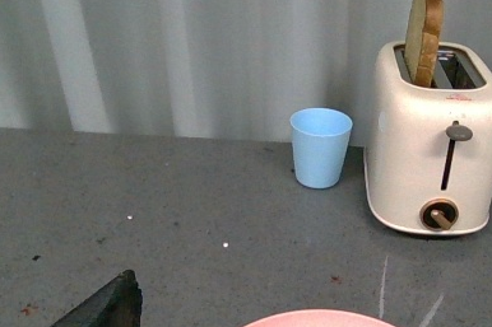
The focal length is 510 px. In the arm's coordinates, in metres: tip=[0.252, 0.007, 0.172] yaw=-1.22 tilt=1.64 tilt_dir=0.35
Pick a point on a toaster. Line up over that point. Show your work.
Toaster: at (437, 144)
Where the gripper would land: below the picture
Error right in the picture ≈ 0.132 m
Error up in the picture ≈ 0.388 m
Picture right, in the arm's axes = (cos(yaw), sin(yaw)) = (cos(-1.22), sin(-1.22)) = (0.344, -0.939)
Picture up, in the arm's axes = (-sin(yaw), cos(yaw)) = (0.939, 0.344)
Move = error right * picture right + error up * picture up = 0.132 * (0.344, -0.939) + 0.388 * (0.939, 0.344) = (0.410, 0.010) m
Target = tip + move = (0.252, 0.007) + (0.410, 0.010) = (0.662, 0.017) m
Length of the move = sqrt(0.410^2 + 0.010^2) = 0.410 m
Lined up to begin with (within 0.02 m)? 0.410 >= 0.02, so no
